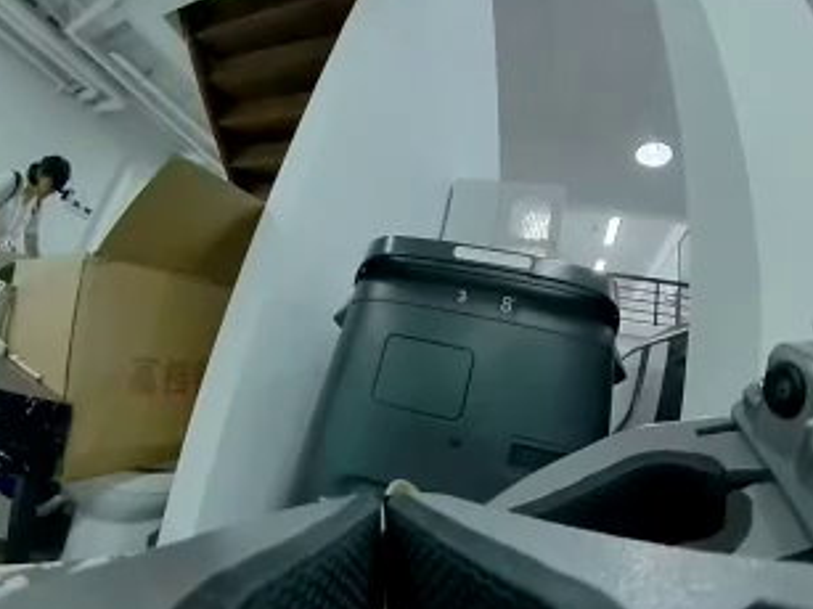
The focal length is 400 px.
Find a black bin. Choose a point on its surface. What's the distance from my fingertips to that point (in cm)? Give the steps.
Where the fingertips would meet: at (400, 486), depth ~ 11.0 cm
Black bin: at (470, 369), depth ~ 66.0 cm
Forward = object depth - fingertip depth = 66.0 - 11.0 = 55.0 cm
Right of the fingertips ~ 15.7 cm
Down from the fingertips ~ 6.0 cm
Distance = sqrt(forward**2 + right**2 + down**2) = sqrt(55.0**2 + 15.7**2 + 6.0**2) = 57.5 cm
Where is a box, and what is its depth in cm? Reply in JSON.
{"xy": [117, 327], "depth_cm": 74.3}
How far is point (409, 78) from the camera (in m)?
1.38
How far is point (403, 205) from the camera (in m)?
1.44
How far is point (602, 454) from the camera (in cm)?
14.1
